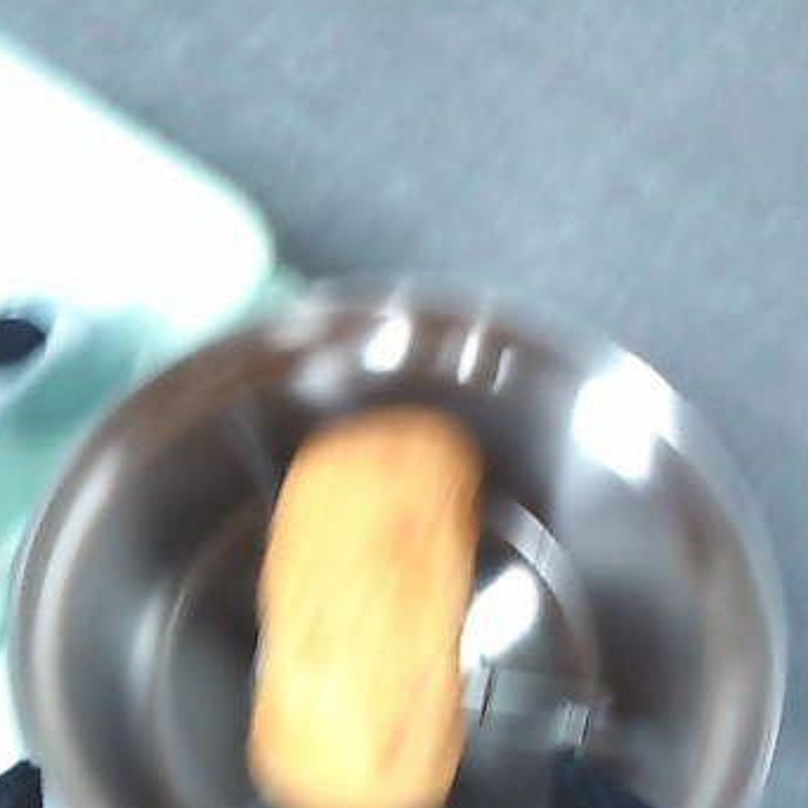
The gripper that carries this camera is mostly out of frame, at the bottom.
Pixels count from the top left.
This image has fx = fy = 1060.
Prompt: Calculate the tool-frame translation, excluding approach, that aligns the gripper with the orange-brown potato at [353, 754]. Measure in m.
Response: right 0.012 metres; down 0.049 metres

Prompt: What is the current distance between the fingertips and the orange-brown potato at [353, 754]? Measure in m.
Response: 0.099 metres

